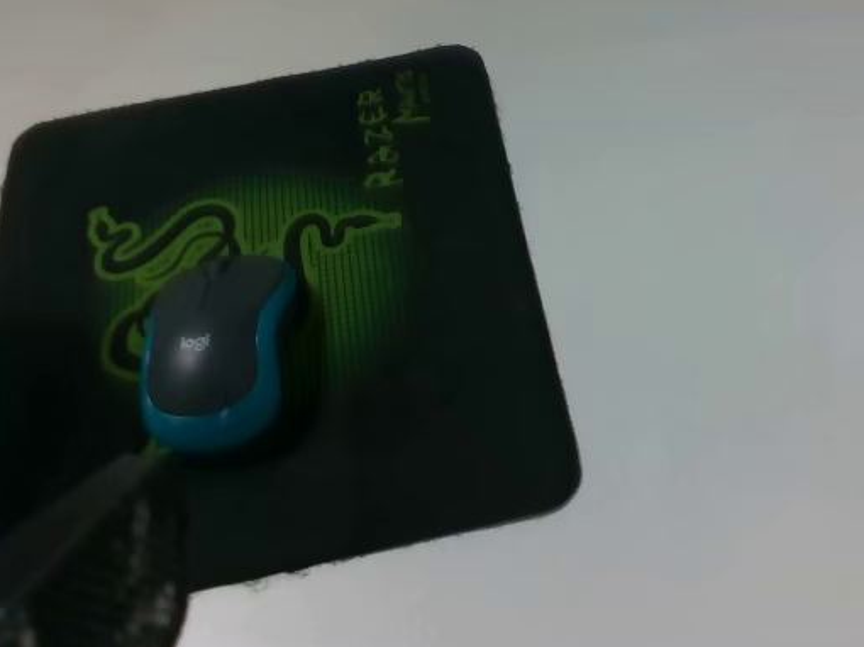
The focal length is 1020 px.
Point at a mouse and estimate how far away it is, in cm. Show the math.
Pixel: (221, 315)
Edges: (146, 344), (279, 360)
Size in pixels = √((279 − 146)² + (360 − 344)²) = 134 px
Actual size ≈ 5.2 cm
Distance from the camera = focal length × actual size ÷ size in pixels = 1020 × 5.2 ÷ 134 = 39.6 cm
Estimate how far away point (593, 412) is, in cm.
40.4
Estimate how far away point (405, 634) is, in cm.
35.8
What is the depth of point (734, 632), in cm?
34.7
